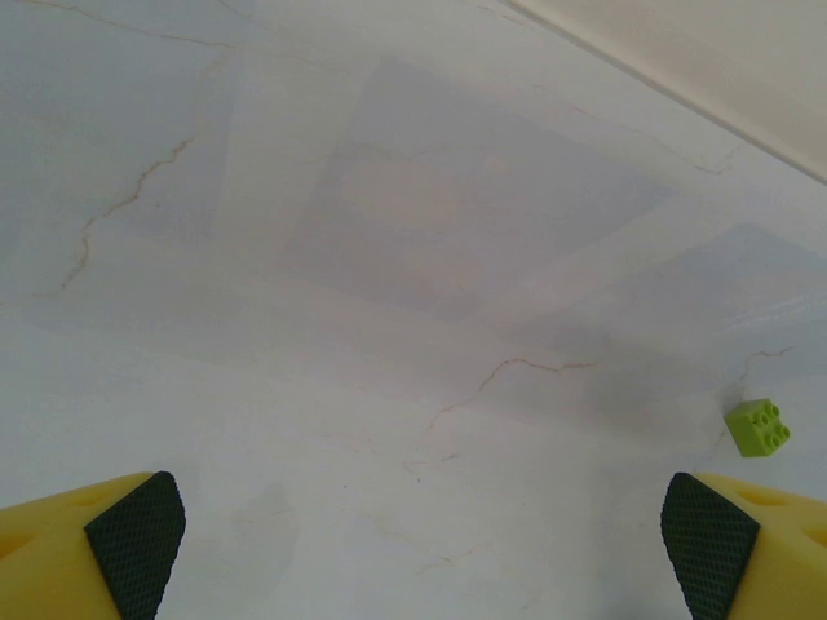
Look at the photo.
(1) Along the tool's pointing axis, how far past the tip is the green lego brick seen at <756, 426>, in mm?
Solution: 217
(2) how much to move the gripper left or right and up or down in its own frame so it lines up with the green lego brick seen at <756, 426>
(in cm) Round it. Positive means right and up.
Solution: [24, -16]
